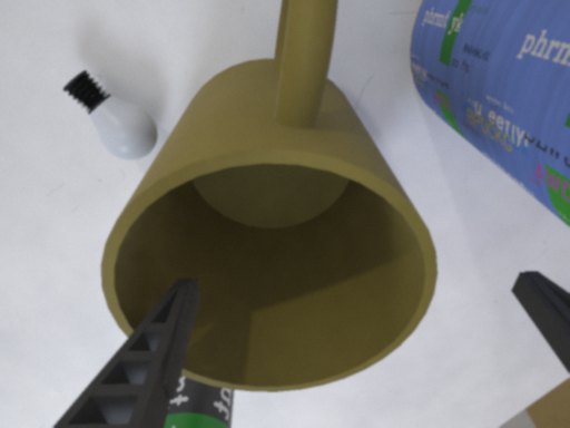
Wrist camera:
Operator: How do the bulb at x=115, y=119 and the mug at x=275, y=231 compare, which is closer to the camera?
Robot: bulb
Operator: Range to the surface at x=488, y=114, in centimetres?
Robot: 9.1
Operator: Say whether the surface at x=92, y=258 is located less than 10 cm from the camera that shot this.
Robot: no
